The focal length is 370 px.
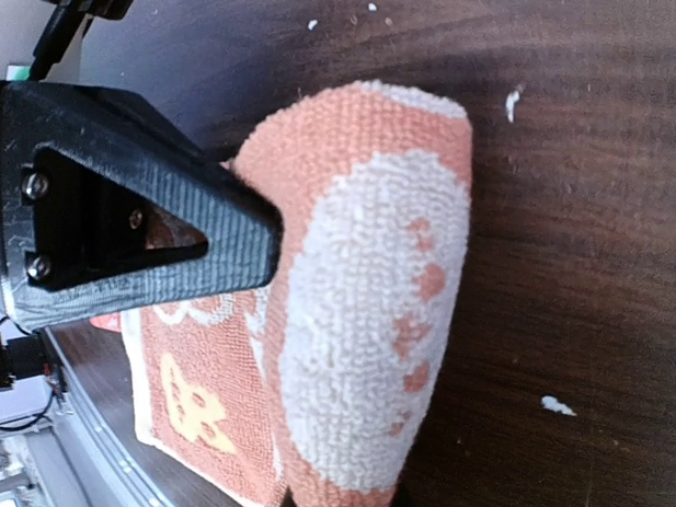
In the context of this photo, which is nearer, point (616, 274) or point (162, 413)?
point (616, 274)

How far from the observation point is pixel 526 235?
0.07 m

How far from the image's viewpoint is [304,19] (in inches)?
4.02

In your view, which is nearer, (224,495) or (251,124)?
(251,124)

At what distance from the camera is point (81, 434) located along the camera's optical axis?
1.238ft

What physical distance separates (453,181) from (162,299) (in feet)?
0.22

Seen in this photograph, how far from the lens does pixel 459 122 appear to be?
6.2cm

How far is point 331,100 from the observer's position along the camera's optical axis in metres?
0.06

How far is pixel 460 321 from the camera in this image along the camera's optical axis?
0.08m

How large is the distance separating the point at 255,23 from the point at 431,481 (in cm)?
16.1

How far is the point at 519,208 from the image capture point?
73 mm

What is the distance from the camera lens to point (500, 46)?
70 millimetres

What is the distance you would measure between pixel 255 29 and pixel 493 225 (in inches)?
4.16

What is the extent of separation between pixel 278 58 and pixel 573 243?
0.10 m

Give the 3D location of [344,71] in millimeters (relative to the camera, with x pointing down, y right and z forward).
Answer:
(-51, 2, 96)

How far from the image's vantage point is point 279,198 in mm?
72

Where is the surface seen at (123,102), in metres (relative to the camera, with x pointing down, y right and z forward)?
(-0.043, -0.061, 0.087)

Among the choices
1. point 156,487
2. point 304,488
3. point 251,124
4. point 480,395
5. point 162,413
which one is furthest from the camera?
point 156,487

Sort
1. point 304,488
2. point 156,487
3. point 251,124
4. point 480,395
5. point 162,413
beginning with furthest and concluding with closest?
point 156,487 → point 162,413 → point 251,124 → point 480,395 → point 304,488

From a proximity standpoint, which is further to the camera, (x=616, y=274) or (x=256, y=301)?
(x=256, y=301)

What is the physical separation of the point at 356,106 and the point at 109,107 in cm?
7.0

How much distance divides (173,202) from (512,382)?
0.09 meters

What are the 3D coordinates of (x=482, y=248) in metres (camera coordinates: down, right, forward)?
(-0.001, 0.032, 0.079)
